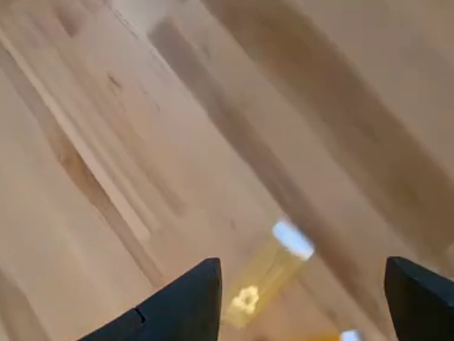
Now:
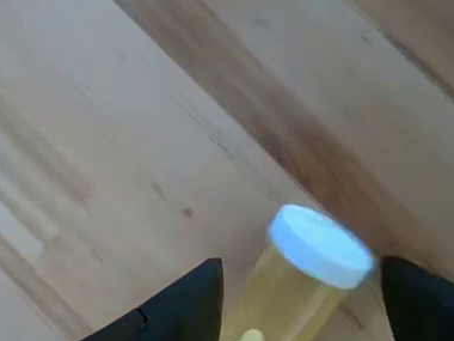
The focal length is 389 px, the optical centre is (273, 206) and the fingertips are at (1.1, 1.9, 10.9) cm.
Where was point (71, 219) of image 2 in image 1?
[168, 219]
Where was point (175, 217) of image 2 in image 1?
[225, 225]
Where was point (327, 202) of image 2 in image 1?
[302, 228]
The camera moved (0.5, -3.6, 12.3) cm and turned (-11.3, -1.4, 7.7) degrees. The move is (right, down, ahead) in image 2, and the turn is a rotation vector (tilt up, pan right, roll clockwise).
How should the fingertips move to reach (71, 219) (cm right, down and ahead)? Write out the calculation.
Same point in image 1: (168, 219)
Lens distortion: small
With the camera's turn undone = (168, 219) rotated by (11.3, 1.4, -7.7) degrees = (175, 156)
Parallax in x = 175 - 71 = 104 px
Pixels from centre = 175 - 273 = -98 px
Depth = (focal length * move right - pixels from centre * move ahead) / parallax = (389 * 0.5 - (-98) * 12.3) / 104 = (194.5 - (-1205.4)) / 104 = 1399.9 / 104 = 13.5 cm
Right of the camera = (x - centre x) * depth / focal length = (71 - 273) * 13.5 / 389 = -7.0 cm
Down from the camera = (y - centre y) * depth / focal length = (219 - 206) * 13.5 / 389 = 0.5 cm
Offset = (right, down, depth) - fingertips = (-7.0, 0.5, 13.5) - (1.1, 1.9, 10.9) = (-8.1, -1.4, 2.6) cm
Would the fingertips close on that exact spot? no
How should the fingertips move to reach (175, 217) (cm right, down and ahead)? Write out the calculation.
Same point in image 1: (225, 225)
Lens distortion: small
With the camera's turn undone = (225, 225) rotated by (11.3, 1.4, -7.7) degrees = (232, 154)
Parallax in y = 154 - 217 = -63 px
Pixels from centre = 154 - 206 = -52 px
Depth = (focal length * move down - pixels from centre * move ahead) / parallax = (389 * (-3.6) - (-52) * 12.3) / (-63) = (-1400.4 - (-639.6)) / (-63) = -760.8 / (-63) = 12.1 cm
Right of the camera = (x - centre x) * depth / focal length = (175 - 273) * 12.1 / 389 = -3.0 cm
Down from the camera = (y - centre y) * depth / focal length = (217 - 206) * 12.1 / 389 = 0.3 cm
Offset = (right, down, depth) - fingertips = (-3.0, 0.3, 12.1) - (1.1, 1.9, 10.9) = (-4.1, -1.6, 1.2) cm
Would the fingertips close on that exact spot? no
